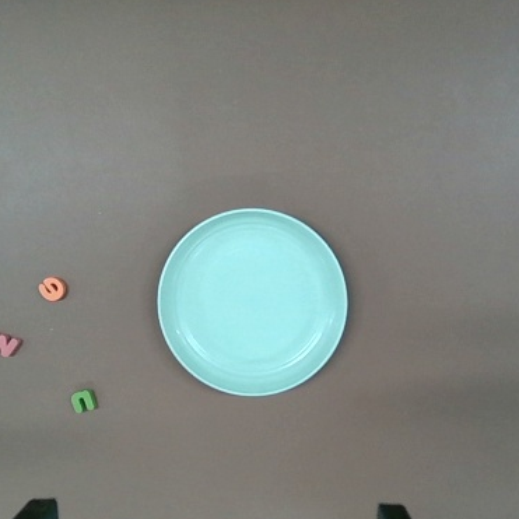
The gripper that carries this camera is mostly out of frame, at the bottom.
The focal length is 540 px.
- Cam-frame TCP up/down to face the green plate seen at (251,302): Up
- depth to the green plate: 0.584 m
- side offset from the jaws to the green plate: 0.007 m right
